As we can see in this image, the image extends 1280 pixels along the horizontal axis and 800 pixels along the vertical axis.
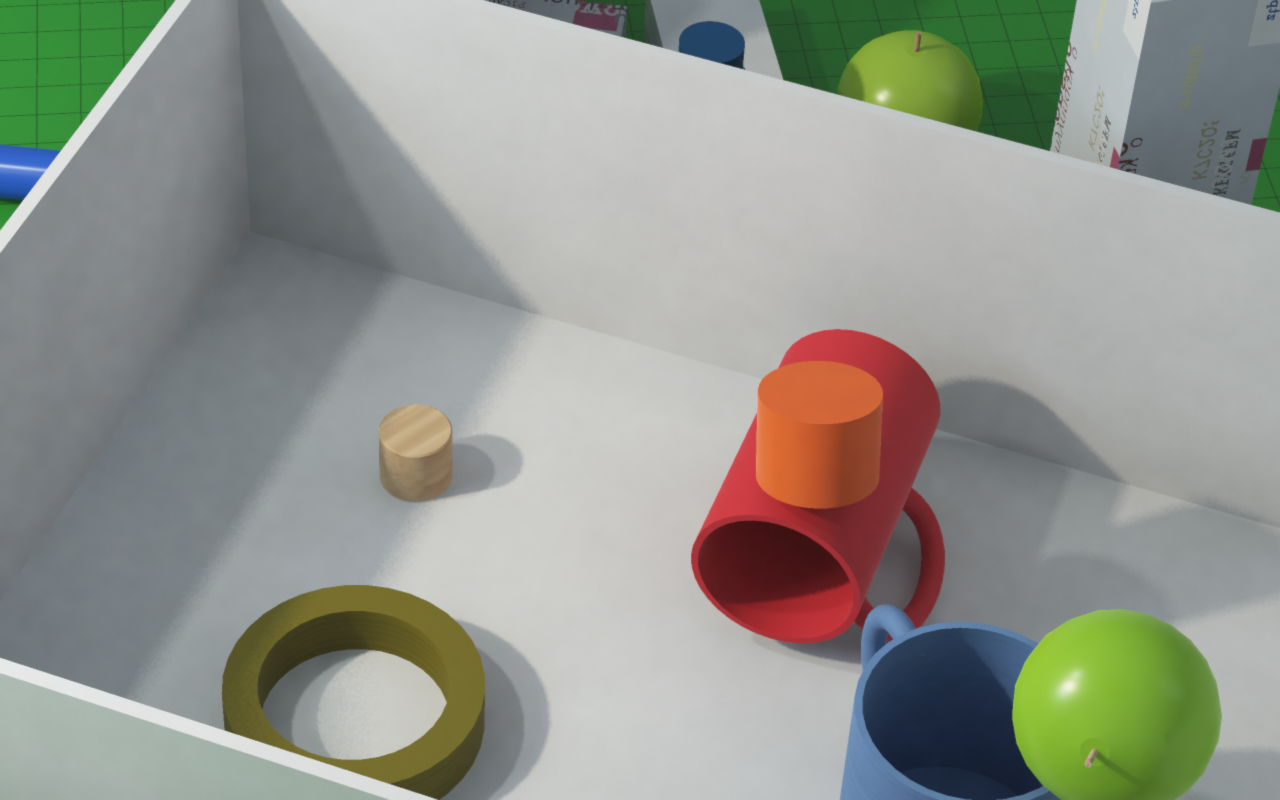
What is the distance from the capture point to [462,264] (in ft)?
4.779

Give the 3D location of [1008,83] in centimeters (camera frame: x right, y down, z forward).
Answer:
(18.2, -15.7, 159.6)

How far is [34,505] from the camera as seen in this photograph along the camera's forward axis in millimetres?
1335

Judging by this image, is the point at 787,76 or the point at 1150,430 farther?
the point at 787,76

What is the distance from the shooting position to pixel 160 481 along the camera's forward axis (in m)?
1.379

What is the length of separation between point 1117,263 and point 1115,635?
23.7 centimetres

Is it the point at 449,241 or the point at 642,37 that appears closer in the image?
the point at 449,241

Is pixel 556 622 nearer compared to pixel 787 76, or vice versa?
pixel 556 622

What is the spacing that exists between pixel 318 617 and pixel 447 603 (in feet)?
0.208

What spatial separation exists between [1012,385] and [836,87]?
0.257m

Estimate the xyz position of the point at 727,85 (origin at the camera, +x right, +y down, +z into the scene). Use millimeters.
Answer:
(36, -130, 1330)

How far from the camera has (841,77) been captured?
5.035ft

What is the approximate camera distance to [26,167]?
148.5 centimetres

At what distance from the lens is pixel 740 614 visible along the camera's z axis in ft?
4.324

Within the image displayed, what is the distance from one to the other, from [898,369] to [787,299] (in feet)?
0.276

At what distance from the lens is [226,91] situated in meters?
1.412

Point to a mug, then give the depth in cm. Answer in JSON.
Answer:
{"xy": [937, 713], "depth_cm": 126.0}

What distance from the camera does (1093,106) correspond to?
138.2 cm
